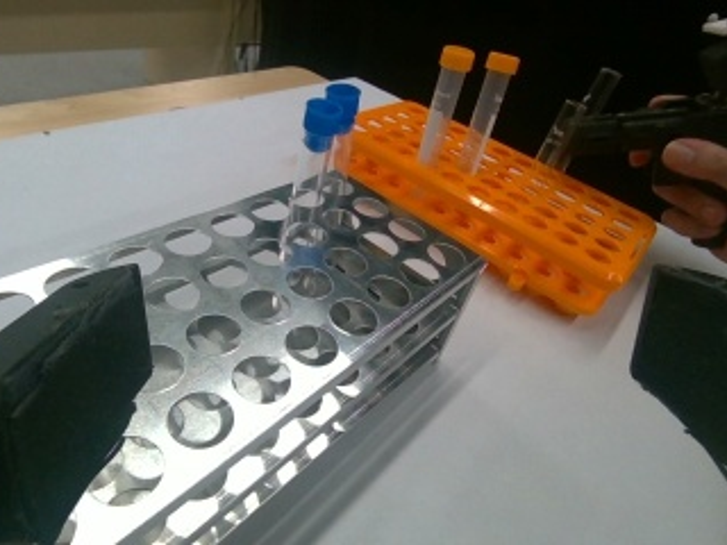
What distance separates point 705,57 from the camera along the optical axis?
0.362 meters

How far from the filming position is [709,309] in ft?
0.260

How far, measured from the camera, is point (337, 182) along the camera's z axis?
0.254m

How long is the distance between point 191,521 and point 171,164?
0.976ft

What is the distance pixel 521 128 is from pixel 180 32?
121.9 centimetres

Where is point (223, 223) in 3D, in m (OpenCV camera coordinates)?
(-0.066, -0.023, 0.228)

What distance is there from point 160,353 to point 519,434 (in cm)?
18.8

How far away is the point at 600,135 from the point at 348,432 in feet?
0.947

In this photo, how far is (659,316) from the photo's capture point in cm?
8.8

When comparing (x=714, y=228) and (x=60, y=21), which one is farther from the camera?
(x=60, y=21)

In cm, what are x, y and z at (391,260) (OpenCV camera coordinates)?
(1.2, -0.6, 22.3)

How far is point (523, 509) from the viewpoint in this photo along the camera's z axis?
0.226 m

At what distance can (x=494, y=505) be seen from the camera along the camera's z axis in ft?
0.735

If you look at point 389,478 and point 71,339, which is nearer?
point 71,339

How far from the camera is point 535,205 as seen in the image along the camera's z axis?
0.363 m

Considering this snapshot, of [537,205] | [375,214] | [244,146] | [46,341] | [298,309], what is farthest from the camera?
[244,146]

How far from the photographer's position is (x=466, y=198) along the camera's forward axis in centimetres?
34.7

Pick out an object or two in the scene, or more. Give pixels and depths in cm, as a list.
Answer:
- metal rack [391, 298]: 20.7 cm
